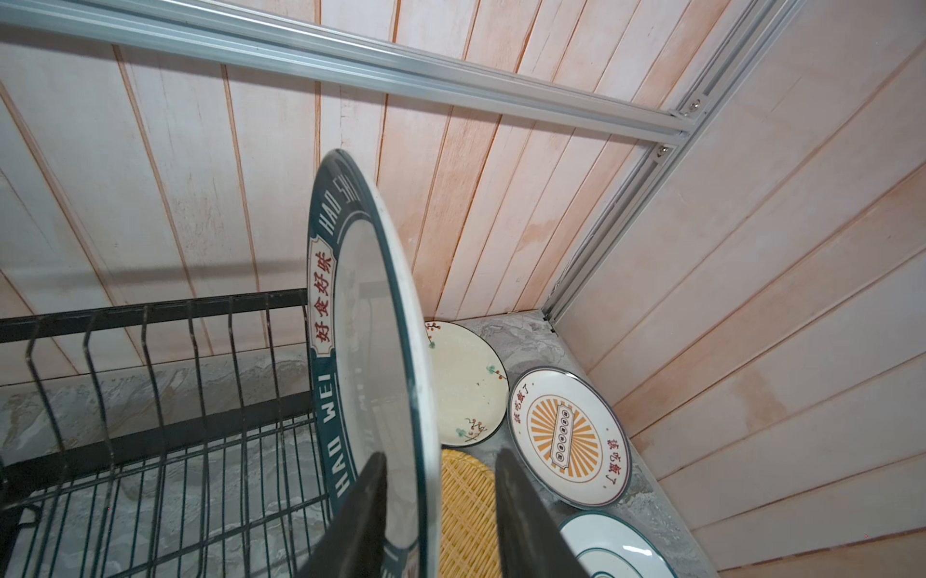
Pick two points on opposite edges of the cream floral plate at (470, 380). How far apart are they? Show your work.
Real span: about 17.8 cm
Edges: (463, 327), (477, 442)
Apparent span = sqrt((477 - 463)^2 + (442 - 327)^2) = 116 px
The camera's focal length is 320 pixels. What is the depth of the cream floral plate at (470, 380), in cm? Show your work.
Depth = focal length * real span / apparent span = 320 * 17.8 / 116 = 49.1 cm
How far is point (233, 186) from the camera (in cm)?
33.5
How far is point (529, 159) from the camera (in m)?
0.446
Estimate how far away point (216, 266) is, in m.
0.385
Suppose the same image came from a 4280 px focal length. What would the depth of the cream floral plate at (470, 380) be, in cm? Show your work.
Depth = focal length * real span / apparent span = 4280 * 17.8 / 116 = 656.8 cm
